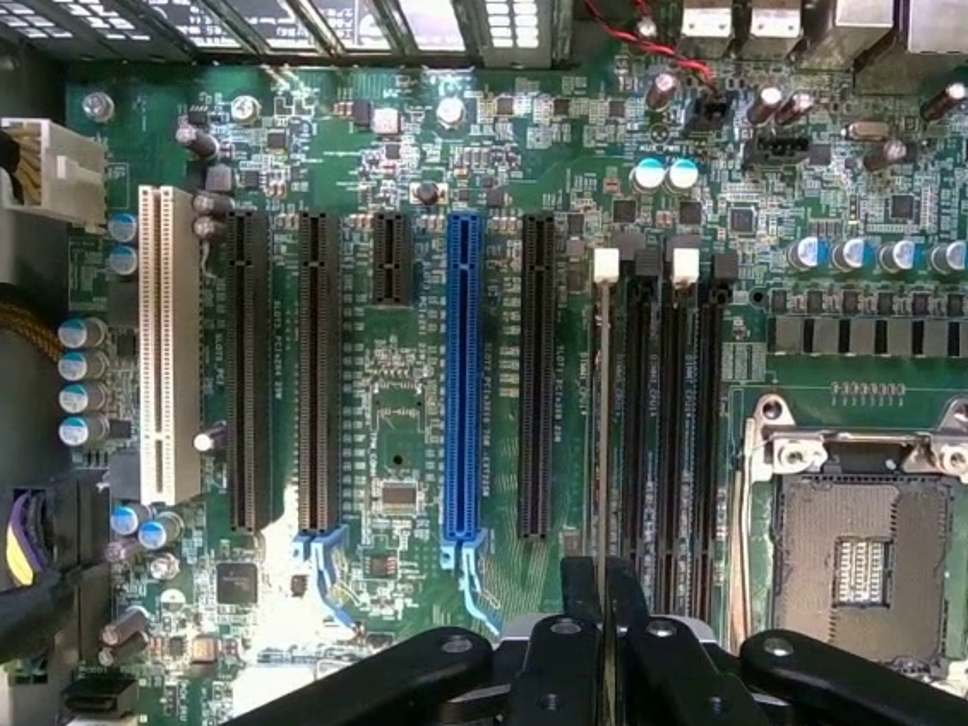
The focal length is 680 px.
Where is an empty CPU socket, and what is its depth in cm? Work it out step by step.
Position in the image: (866, 553)
Endpoints: (778, 564), (942, 570)
Size in the image = sqrt((942 - 778)^2 + (570 - 564)^2) = 164 px
Physical size ≈ 4.8 cm
Depth = focal length * physical size / size in the image = 680 * 4.8 / 164 = 19.9 cm
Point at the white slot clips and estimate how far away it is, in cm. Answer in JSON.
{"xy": [603, 266], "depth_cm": 17.5}
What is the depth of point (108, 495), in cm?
19.2
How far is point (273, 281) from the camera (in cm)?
19.3
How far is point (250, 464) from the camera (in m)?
0.185
